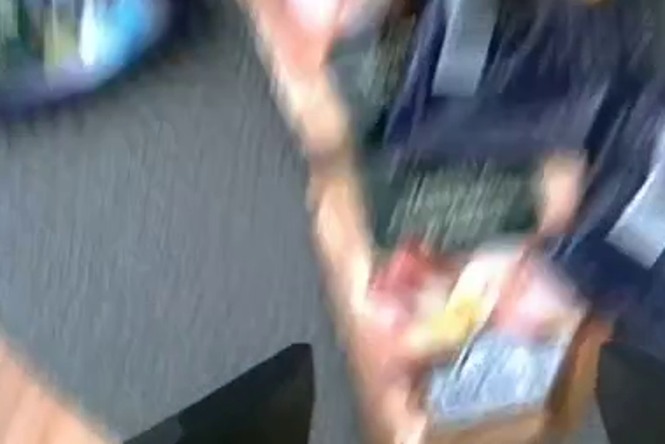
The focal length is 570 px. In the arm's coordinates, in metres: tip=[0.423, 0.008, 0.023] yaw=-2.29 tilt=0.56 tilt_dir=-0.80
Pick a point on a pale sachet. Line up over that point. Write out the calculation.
Pale sachet: at (476, 365)
Going straight down, the gripper lands at: (450, 375)
Error right in the image ≈ 0.006 m
Error up in the image ≈ 0.002 m
Image right, in the arm's axes = (cos(yaw), sin(yaw)) = (cos(-2.29), sin(-2.29)) = (-0.659, -0.752)
Image up, in the arm's axes = (-sin(yaw), cos(yaw)) = (0.752, -0.659)
Move = error right × image right + error up × image up = 0.006 × (-0.659, -0.752) + 0.002 × (0.752, -0.659) = (-0.002, -0.006) m
Target = tip + move = (0.423, 0.008) + (-0.002, -0.006) = (0.421, 0.002) m
Distance to move = √((-0.002)² + (-0.006)²) = 0.006 m
Already lined up (within 0.02 m)? 0.006 < 0.02, so yes
